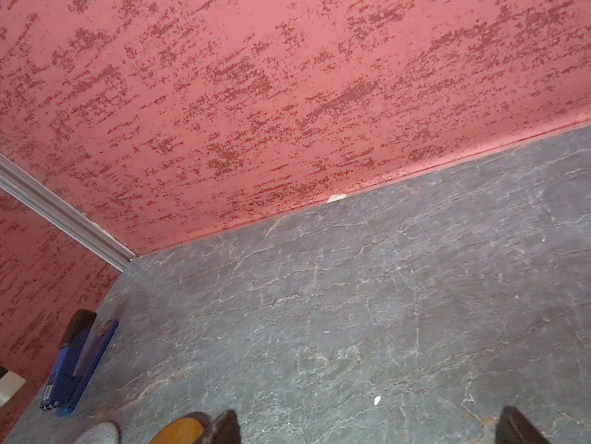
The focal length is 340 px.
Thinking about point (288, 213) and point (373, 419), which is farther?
point (288, 213)

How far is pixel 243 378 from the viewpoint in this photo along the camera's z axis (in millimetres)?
398

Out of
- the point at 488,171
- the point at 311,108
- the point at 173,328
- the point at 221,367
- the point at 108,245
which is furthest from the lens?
the point at 108,245

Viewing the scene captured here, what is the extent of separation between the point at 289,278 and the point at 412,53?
30.2 centimetres

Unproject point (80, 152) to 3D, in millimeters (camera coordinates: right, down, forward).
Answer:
(-360, -111, 678)

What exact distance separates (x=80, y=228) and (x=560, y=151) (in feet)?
2.94

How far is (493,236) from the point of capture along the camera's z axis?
12.37 inches

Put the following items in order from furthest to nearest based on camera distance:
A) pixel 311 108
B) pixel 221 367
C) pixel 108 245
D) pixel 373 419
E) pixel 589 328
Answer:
pixel 108 245, pixel 311 108, pixel 221 367, pixel 373 419, pixel 589 328

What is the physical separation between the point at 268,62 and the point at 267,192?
0.716 feet

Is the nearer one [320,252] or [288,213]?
[320,252]

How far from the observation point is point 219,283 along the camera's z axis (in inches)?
22.23

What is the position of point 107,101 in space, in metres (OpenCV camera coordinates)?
(-0.266, -0.164, 0.571)

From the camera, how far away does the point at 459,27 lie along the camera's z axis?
0.34m

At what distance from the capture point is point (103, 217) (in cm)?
81.4

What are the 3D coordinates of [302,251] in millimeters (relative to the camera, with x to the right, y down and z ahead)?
(13, 40, 492)

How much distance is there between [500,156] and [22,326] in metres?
0.87

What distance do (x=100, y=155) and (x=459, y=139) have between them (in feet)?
1.95

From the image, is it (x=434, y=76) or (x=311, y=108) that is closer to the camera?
(x=434, y=76)

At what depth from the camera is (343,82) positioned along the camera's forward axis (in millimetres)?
424

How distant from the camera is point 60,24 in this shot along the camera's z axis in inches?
19.66

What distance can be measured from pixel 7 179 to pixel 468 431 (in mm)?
867

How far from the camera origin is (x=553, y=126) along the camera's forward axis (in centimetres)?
36.3

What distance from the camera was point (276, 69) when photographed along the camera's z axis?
0.44m
